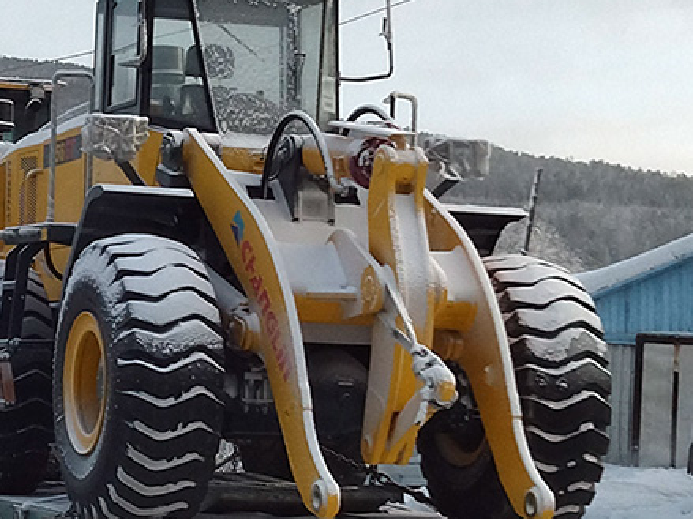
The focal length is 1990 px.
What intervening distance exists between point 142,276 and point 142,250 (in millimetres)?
223

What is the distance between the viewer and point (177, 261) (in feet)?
35.3

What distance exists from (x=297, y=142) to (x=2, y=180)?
3.79m

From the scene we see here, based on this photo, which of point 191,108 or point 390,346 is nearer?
point 390,346

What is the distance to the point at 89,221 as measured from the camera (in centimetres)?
1161

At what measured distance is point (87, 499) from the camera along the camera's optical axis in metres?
10.8

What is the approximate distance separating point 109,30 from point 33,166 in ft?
4.21

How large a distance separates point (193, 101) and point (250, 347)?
245 cm

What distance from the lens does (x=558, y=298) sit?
11.6m

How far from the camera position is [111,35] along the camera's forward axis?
1315 cm

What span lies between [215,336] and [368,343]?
94 cm

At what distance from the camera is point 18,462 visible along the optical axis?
1279cm

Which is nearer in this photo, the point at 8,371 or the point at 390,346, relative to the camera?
the point at 390,346

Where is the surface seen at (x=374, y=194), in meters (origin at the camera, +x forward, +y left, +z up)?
(10.92, -0.15, 0.35)

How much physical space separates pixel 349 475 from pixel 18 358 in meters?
2.28

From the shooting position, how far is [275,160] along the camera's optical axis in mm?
11542

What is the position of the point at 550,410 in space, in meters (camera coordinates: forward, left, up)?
(11.41, -1.14, -0.85)

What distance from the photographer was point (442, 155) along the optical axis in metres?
12.6

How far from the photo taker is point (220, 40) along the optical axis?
12873mm

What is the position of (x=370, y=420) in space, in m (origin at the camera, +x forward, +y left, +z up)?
(10.75, -0.12, -0.86)
